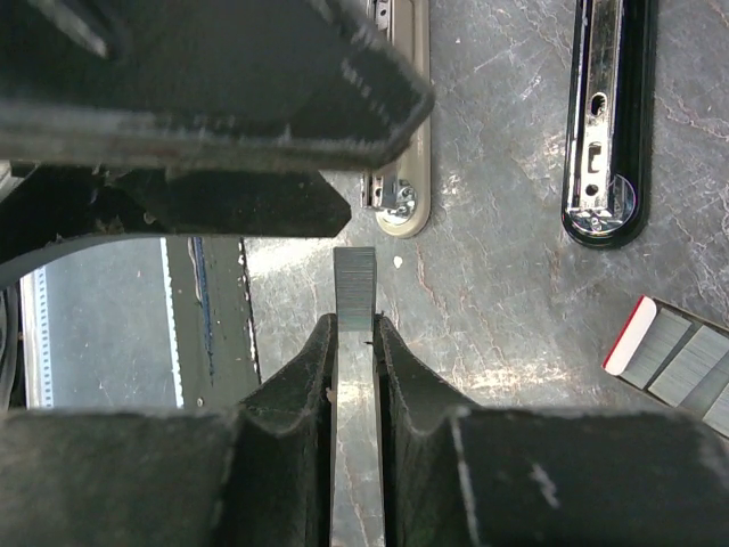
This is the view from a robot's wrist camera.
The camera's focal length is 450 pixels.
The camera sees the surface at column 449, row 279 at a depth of 10.4 inches.
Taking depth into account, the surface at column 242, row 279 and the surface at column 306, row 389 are 12.1 inches apart.
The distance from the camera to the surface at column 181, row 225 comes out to 5.2 inches.
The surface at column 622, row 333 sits 7.9 inches from the camera.
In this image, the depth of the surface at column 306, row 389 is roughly 3.5 inches.
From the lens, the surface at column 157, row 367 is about 18.2 inches away.
